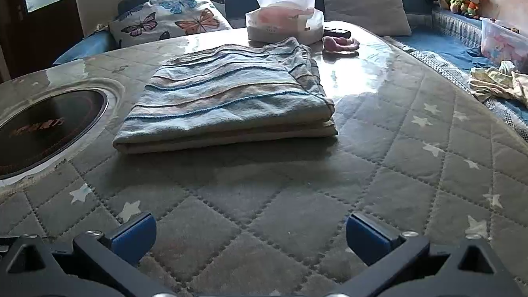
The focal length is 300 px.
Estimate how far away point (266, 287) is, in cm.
14.9
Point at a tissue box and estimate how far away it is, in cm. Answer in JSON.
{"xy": [285, 25], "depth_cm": 47.5}
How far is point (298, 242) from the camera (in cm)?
17.2
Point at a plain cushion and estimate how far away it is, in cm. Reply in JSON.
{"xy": [363, 2], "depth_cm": 167.5}
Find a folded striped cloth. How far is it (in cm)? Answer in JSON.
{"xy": [229, 98], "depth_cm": 27.7}
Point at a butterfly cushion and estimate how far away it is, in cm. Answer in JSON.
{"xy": [171, 14], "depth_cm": 151.4}
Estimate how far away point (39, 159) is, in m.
0.278
